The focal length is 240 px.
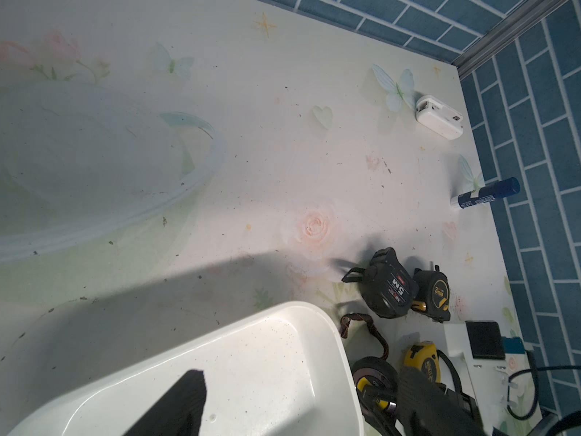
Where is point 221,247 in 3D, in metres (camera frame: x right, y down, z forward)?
(-0.073, 0.031, 0.262)

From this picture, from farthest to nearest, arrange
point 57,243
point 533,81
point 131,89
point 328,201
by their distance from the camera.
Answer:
point 533,81
point 328,201
point 131,89
point 57,243

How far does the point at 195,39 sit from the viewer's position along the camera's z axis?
30.2 centimetres

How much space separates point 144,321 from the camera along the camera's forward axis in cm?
22.2

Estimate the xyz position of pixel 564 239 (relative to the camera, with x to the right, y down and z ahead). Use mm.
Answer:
(520, 37, 439)

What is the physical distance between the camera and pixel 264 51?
34.0 cm

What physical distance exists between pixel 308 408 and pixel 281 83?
37.7 cm

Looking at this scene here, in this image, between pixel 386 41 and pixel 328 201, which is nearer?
pixel 328 201

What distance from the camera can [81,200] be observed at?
224mm

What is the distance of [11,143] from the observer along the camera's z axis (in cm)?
21.4

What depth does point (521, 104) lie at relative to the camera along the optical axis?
478 mm

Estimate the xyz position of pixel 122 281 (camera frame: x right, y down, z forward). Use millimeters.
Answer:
(-149, 53, 222)

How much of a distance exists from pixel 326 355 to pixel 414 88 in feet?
1.550

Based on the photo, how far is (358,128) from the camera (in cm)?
38.4

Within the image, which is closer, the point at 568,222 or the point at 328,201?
the point at 328,201

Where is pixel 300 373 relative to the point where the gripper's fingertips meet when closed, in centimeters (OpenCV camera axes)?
(0.8, 10.9, 17.5)

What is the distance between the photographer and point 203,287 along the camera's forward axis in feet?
0.810

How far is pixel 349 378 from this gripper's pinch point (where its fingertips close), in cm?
16.0

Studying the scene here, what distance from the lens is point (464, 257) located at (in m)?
0.435

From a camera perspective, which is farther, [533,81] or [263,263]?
[533,81]

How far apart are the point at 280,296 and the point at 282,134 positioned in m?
0.191

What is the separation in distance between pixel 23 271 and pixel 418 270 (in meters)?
0.443

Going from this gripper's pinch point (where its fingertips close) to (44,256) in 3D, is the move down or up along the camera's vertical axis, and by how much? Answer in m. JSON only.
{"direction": "up", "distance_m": 0.027}

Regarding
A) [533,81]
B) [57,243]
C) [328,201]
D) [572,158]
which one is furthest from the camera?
[533,81]

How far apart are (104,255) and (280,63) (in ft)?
0.986

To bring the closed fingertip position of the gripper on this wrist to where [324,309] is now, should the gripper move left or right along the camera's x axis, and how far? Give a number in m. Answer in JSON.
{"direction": "right", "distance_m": 0.038}

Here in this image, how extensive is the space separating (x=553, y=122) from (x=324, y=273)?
1.698 ft
